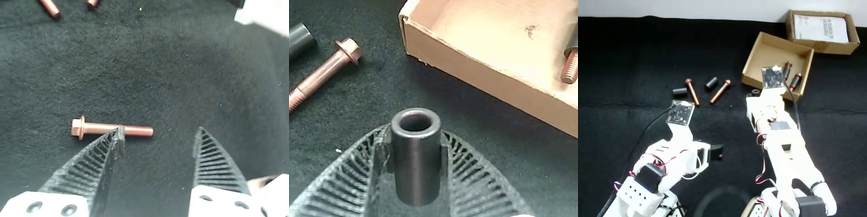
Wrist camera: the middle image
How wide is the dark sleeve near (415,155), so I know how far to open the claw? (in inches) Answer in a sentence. The real width of the dark sleeve near (415,155) is roughly 0.7 inches.
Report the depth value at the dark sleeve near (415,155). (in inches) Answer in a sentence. Looking through the camera, the dark sleeve near (415,155) is about 4.4 inches away.
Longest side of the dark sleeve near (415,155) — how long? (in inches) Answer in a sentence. Judging from the image, the dark sleeve near (415,155) is about 1.6 inches long.
